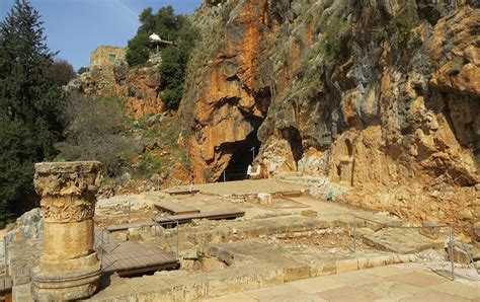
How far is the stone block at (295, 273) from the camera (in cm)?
598.4
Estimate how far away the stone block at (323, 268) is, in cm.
621.9
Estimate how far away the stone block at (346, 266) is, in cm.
646.5
